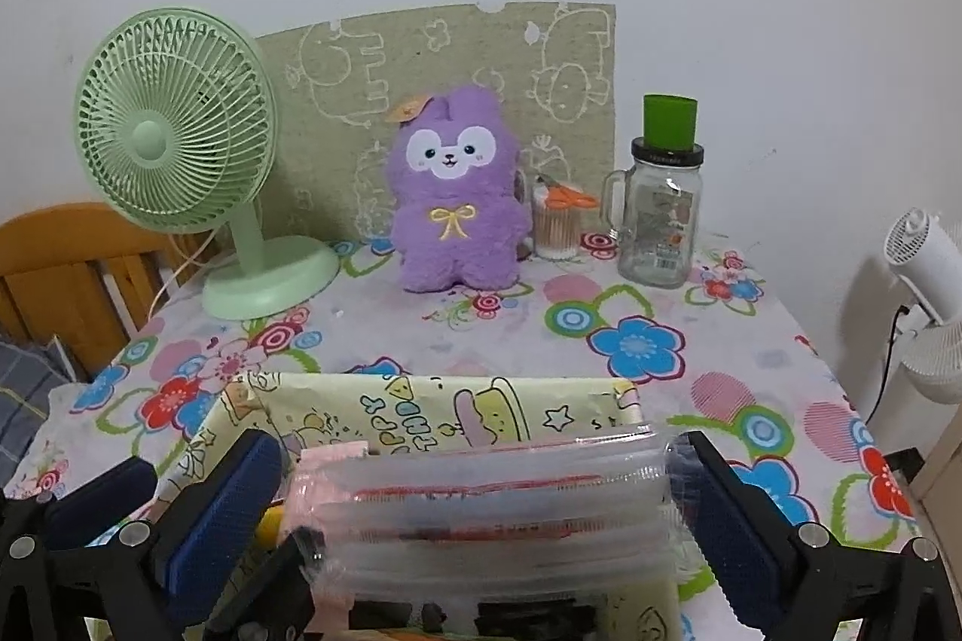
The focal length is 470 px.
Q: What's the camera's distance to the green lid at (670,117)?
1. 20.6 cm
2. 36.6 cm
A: 2
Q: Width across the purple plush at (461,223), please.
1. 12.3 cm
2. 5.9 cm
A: 1
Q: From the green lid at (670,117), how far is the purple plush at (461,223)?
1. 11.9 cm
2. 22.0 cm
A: 2
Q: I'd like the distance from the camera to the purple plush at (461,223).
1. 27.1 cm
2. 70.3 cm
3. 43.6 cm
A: 3
